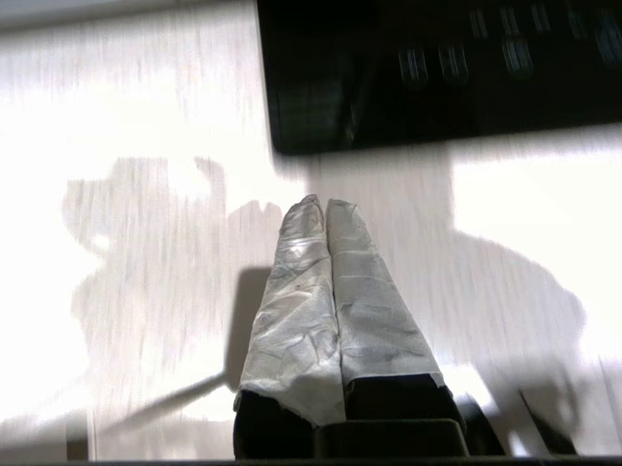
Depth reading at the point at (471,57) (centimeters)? 20.9 cm
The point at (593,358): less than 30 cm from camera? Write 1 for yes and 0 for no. 1
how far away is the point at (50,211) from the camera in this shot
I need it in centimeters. 19.2 cm
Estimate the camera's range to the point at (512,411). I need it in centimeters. 18.1 cm
